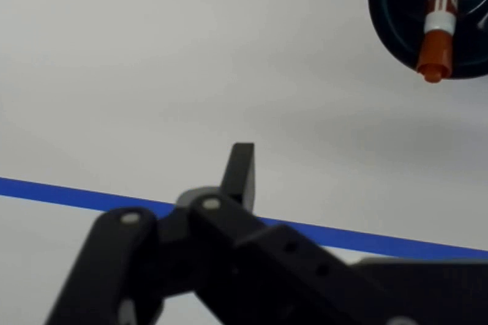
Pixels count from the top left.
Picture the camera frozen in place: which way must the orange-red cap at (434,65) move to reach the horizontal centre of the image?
Left.
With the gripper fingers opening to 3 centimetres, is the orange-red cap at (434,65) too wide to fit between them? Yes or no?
No.
